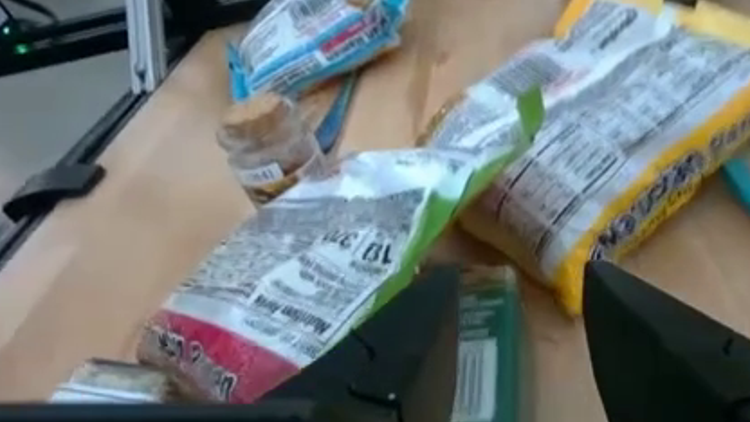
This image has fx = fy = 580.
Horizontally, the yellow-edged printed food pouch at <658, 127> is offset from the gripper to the right.
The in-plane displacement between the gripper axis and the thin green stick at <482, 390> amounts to 0.6 cm to the left and 4.3 cm down.
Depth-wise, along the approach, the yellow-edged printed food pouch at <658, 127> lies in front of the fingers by 10.6 cm.
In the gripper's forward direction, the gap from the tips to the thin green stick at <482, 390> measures 2.1 cm.
